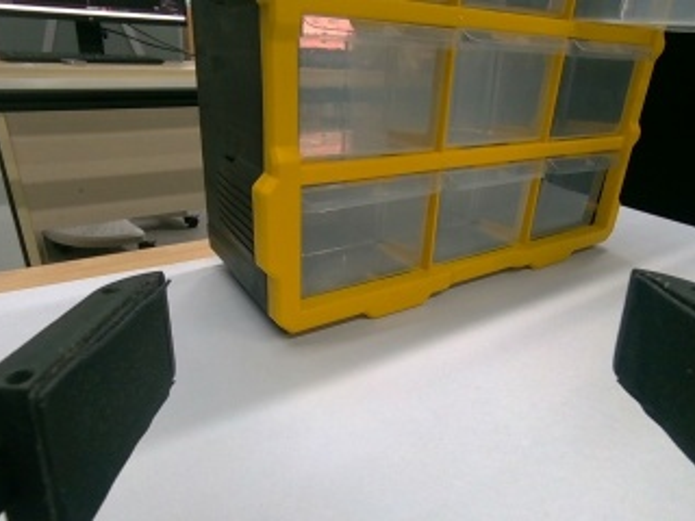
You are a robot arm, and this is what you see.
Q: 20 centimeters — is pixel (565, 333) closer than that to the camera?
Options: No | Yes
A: No
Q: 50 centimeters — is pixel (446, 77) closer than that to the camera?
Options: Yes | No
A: Yes
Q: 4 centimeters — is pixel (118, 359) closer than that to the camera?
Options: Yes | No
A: No
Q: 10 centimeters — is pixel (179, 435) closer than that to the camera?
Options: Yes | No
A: No
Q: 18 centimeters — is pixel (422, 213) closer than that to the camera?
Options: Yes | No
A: No
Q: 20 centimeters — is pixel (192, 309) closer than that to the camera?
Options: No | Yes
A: No
